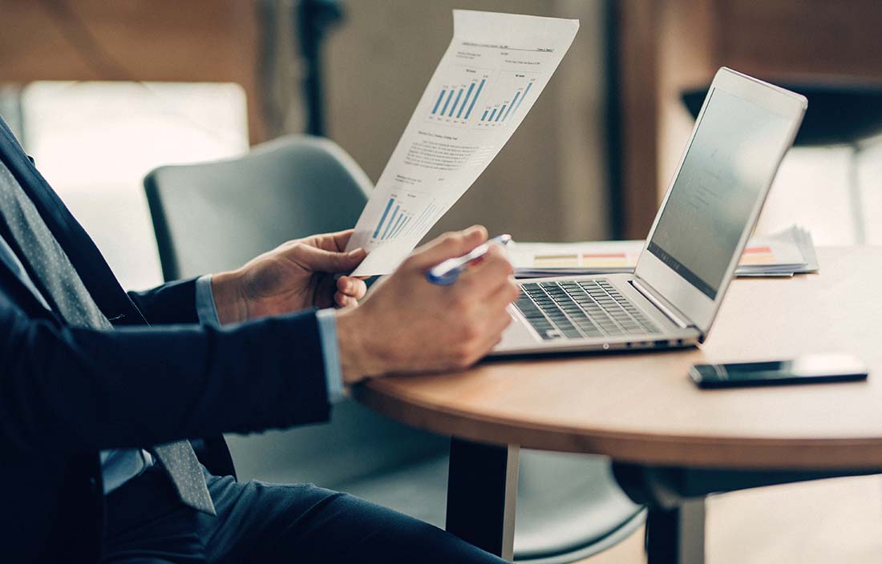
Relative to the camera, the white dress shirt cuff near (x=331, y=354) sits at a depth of 1.118 m.
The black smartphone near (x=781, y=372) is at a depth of 1.134 m.
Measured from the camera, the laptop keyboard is 1.307 m away.
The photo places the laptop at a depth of 1.359 m.
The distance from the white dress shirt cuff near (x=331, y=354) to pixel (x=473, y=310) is 0.121 m.
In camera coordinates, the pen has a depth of 1.148 m.
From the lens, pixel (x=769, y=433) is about 1.021 m away.
